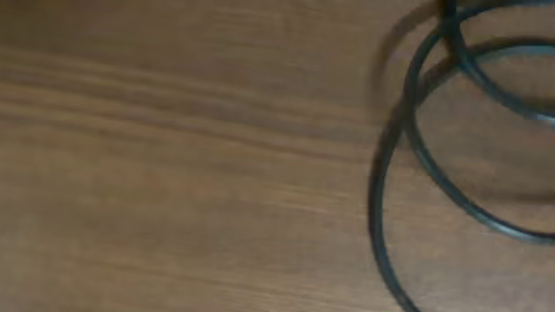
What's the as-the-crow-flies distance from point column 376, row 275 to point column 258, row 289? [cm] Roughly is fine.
Around 6cm.
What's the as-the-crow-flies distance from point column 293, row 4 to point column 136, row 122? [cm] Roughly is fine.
Around 10cm.
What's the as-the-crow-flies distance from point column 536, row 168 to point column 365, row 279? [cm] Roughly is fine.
Around 10cm.
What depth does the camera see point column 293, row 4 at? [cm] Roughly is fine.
Around 31cm.
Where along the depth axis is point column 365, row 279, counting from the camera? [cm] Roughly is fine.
Around 29cm.
